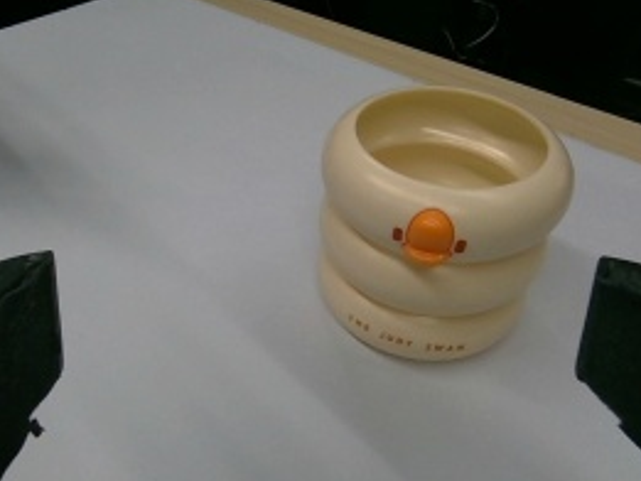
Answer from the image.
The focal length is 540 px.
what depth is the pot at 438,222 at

roughly 19.6 centimeters

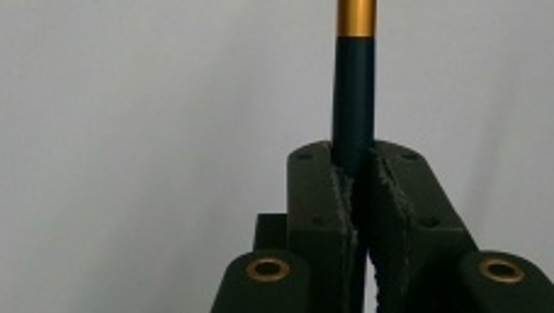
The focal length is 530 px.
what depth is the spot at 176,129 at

roughly 23.4 centimeters

